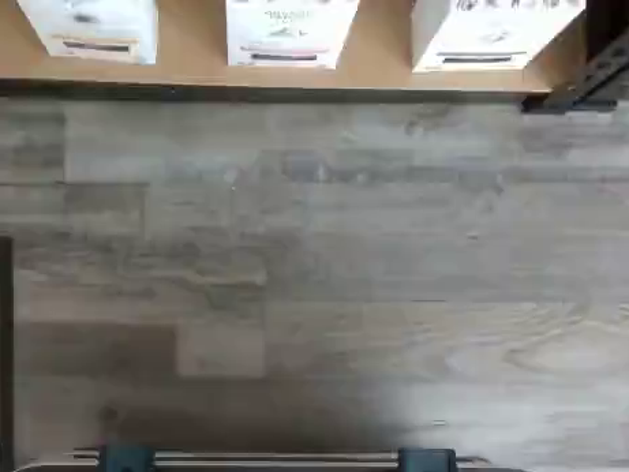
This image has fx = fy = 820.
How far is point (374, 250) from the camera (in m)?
0.986
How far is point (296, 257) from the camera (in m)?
0.988
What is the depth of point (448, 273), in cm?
98.4
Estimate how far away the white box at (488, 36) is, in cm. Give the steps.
Actual span ≈ 14.6 cm
Edges: (412, 36), (556, 36)
Span in the image = 556 - 412 = 144 px
Depth = focal length × actual span / span in the image = 820 × 14.6 / 144 = 83.1 cm
